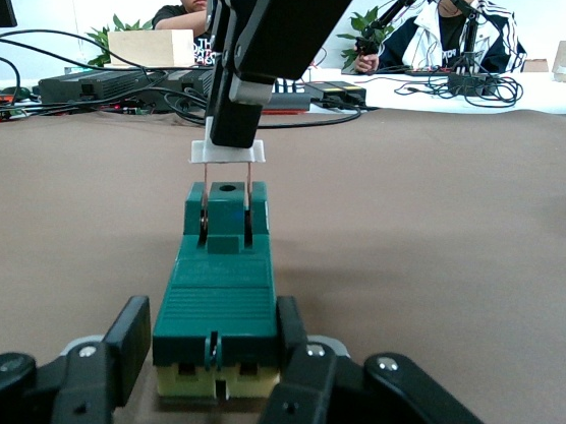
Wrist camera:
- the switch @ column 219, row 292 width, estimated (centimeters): 4.3
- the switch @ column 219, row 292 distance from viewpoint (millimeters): 153
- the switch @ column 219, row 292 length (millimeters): 89
